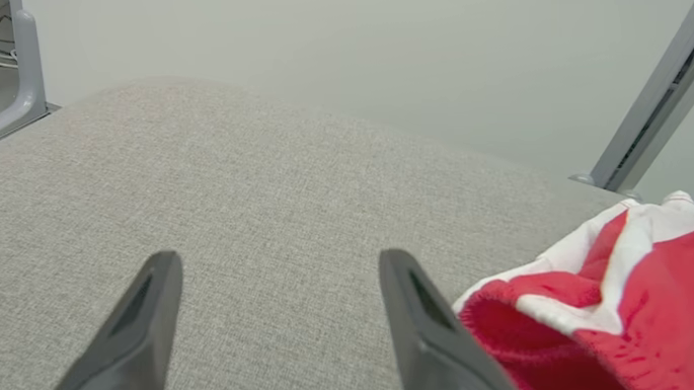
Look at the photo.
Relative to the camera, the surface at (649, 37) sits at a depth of 0.727 m.
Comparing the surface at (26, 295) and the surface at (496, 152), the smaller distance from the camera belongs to the surface at (26, 295).
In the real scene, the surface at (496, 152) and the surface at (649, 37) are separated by 0.251 m, point to point.
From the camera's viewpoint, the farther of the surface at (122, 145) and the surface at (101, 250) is the surface at (122, 145).
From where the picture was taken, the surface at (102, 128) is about 0.358 m away.
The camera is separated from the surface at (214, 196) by 0.297 m.
